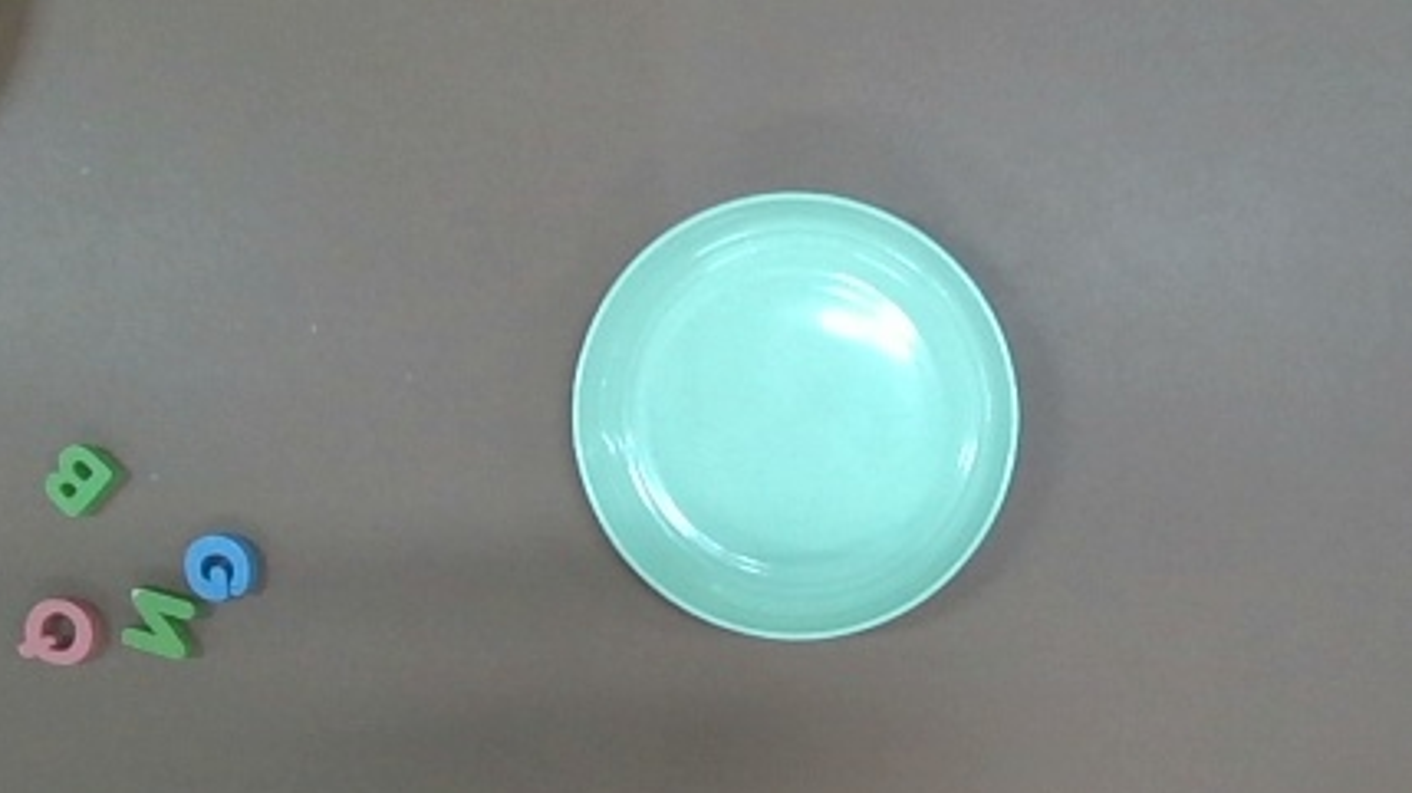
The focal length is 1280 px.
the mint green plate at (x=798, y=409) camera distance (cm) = 58.7
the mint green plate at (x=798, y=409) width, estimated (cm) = 19.8
